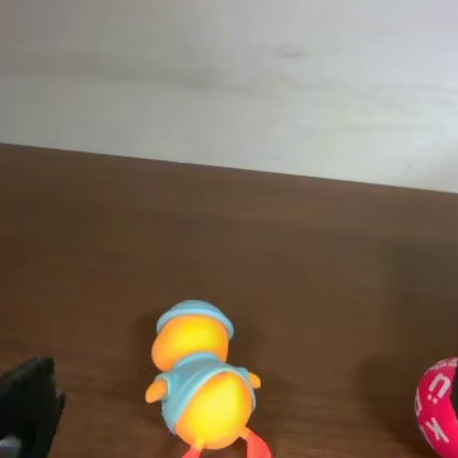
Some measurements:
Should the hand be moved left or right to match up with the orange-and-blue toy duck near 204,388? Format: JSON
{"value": "left"}
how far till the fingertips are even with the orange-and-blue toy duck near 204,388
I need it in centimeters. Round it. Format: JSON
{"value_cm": 11}
